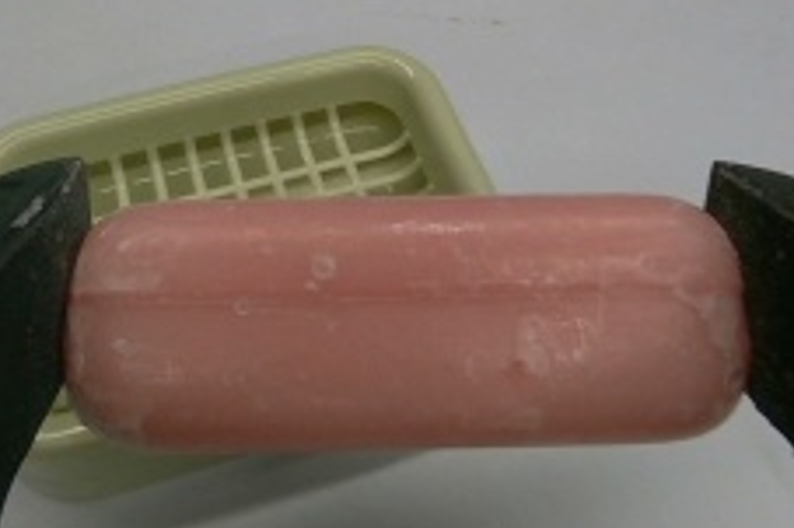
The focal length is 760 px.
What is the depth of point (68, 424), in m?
0.146
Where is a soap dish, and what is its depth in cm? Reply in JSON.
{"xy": [320, 127], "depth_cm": 20.8}
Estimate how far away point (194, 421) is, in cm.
8.1
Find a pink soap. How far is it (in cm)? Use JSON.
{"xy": [358, 323], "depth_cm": 8.2}
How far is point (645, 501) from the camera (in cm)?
16.8
